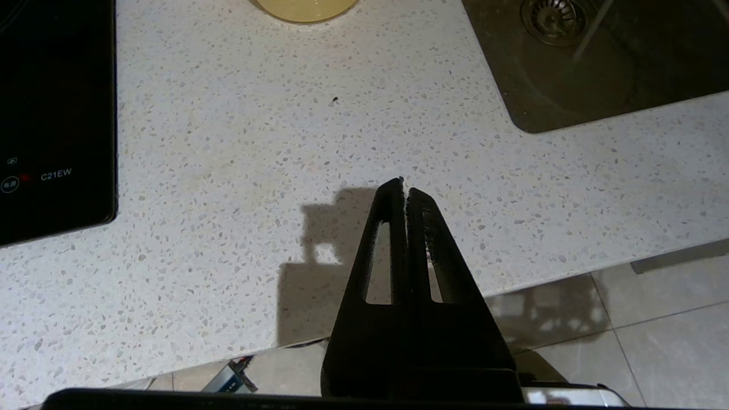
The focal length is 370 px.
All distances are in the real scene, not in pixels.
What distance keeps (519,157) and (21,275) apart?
363mm

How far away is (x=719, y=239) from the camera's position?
0.241 meters

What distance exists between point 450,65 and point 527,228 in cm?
14.4

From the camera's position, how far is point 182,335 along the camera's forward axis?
9.33 inches

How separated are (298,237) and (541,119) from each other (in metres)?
0.201

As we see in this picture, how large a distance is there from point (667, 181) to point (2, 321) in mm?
464

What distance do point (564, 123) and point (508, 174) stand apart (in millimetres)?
62

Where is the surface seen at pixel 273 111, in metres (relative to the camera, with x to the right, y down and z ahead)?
(-0.073, -0.080, 0.293)

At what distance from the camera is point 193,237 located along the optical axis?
10.24 inches

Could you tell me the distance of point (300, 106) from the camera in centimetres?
29.3

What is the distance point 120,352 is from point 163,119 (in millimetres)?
177

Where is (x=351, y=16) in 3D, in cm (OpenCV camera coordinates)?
(-1.2, -17.2, 32.2)

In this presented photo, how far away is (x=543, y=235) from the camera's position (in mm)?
247

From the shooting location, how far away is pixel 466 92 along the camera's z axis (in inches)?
11.36

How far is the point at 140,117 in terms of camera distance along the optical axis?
0.978 feet

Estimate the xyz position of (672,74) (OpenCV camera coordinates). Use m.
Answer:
(0.239, -0.107, 0.283)

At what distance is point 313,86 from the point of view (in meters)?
0.299

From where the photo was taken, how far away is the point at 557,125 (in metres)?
0.274
